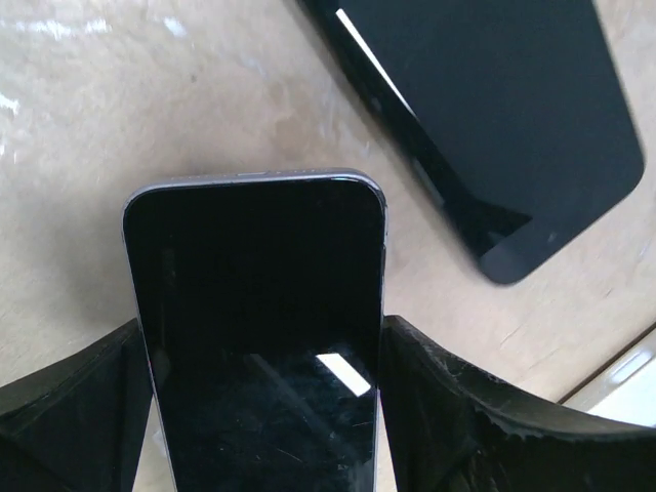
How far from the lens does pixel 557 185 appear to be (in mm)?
159

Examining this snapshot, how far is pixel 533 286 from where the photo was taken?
189 mm

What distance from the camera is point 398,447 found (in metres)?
0.12

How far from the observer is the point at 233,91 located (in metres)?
0.12

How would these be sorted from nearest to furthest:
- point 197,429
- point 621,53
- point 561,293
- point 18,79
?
point 18,79, point 197,429, point 621,53, point 561,293

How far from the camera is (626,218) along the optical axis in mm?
188

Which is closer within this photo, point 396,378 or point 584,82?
point 396,378

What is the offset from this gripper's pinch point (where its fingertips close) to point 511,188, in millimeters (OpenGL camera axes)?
(82, 46, -8)

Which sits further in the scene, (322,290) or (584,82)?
(584,82)

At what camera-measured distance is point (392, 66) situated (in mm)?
126

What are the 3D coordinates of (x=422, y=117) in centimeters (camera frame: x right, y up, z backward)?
(2.8, 3.9, -13.5)

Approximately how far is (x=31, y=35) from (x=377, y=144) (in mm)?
99

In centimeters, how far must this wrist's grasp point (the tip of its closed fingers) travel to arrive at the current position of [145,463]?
8.4

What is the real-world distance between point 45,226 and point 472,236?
0.450 ft

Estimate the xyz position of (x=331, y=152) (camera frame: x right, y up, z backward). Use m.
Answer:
(0.001, 0.029, -0.139)

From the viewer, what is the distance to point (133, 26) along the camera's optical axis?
0.357 ft

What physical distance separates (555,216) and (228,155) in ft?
0.39

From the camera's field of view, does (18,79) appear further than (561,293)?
No

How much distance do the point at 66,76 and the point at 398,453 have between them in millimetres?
134

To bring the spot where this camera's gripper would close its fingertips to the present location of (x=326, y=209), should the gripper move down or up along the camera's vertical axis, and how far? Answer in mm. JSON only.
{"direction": "up", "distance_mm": 36}

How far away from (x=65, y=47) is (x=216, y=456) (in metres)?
0.12

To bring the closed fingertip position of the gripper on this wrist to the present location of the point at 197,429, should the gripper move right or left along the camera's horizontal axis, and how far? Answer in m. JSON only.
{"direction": "left", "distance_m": 0.021}

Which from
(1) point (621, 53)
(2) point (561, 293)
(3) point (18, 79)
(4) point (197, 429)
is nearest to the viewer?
(3) point (18, 79)

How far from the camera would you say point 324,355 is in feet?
0.42

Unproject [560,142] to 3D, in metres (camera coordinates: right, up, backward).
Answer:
(0.077, 0.034, -0.153)

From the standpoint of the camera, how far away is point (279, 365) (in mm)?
127

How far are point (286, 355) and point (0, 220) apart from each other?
9.0cm
